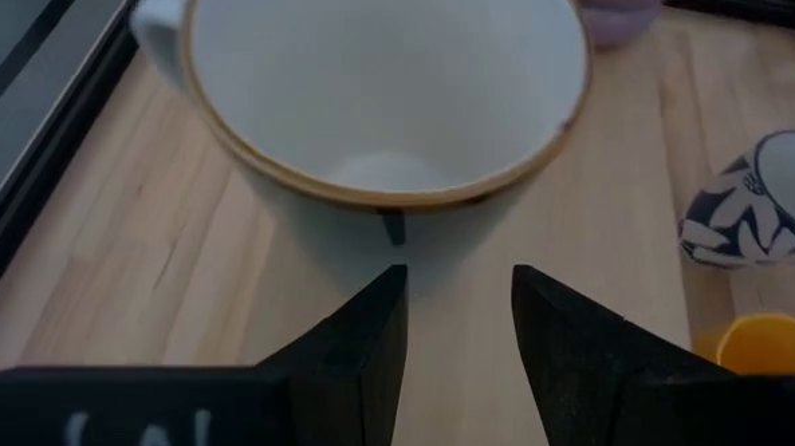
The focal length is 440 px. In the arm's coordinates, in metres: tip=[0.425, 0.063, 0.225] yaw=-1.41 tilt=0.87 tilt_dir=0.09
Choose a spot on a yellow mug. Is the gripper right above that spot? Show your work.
Yellow mug: at (768, 343)
Where the gripper would land: (438, 356)
Error right in the picture ≈ 0.222 m
Error up in the picture ≈ 0.026 m
Picture right, in the arm's axes = (cos(yaw), sin(yaw)) = (cos(-1.41), sin(-1.41)) = (0.160, -0.987)
Picture up, in the arm's axes = (-sin(yaw), cos(yaw)) = (0.987, 0.160)
Move = error right * picture right + error up * picture up = 0.222 * (0.160, -0.987) + 0.026 * (0.987, 0.160) = (0.061, -0.215) m
Target = tip + move = (0.425, 0.063) + (0.061, -0.215) = (0.486, -0.152) m
Distance to move = sqrt(0.061^2 + (-0.215)^2) = 0.223 m
Lined up (within 0.02 m)? 0.223 >= 0.02, so no
